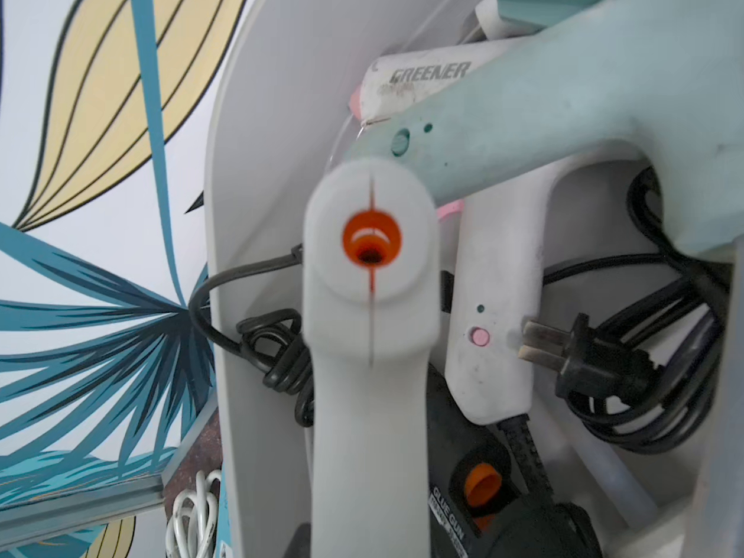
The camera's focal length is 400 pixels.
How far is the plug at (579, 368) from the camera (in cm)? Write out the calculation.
Actual size ≈ 2.2 cm
Edges: (562, 397), (599, 338)
Size in the image = sqrt((599 - 562)^2 + (397 - 338)^2) = 70 px
Depth = focal length * actual size / size in the image = 400 * 2.2 / 70 = 12.6 cm
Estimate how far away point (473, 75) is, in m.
0.130
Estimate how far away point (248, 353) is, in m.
0.202
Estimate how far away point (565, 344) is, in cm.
13.7
